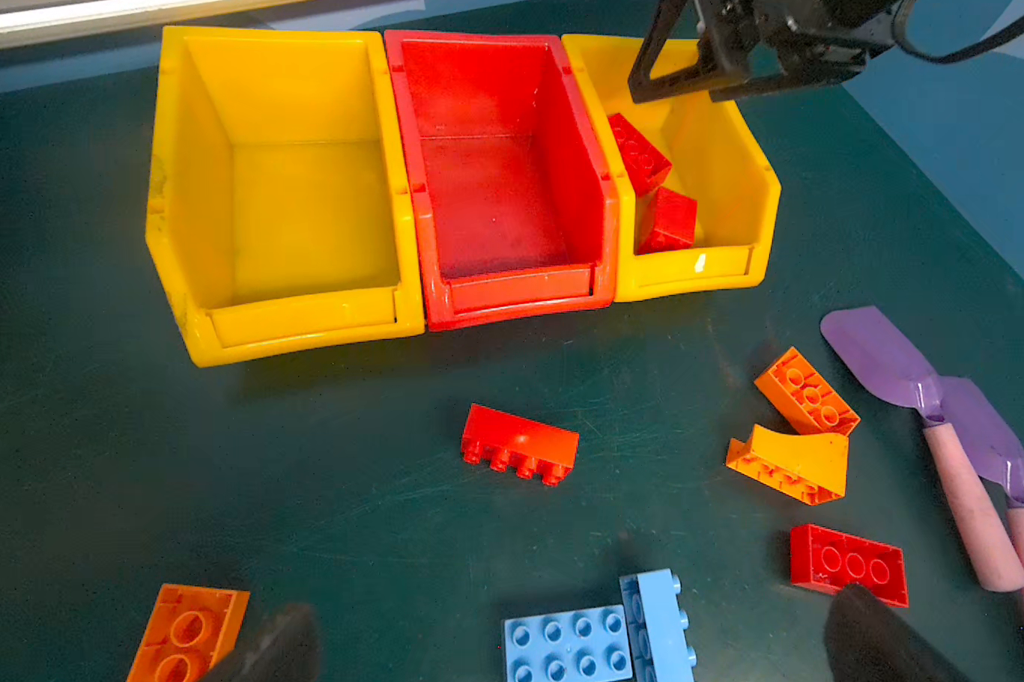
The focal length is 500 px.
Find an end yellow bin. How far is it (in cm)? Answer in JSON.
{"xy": [281, 207], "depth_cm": 33.5}
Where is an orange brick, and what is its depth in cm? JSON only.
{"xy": [195, 619], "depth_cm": 23.0}
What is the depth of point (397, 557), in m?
0.272
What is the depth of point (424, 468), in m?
0.294
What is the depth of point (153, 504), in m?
0.258
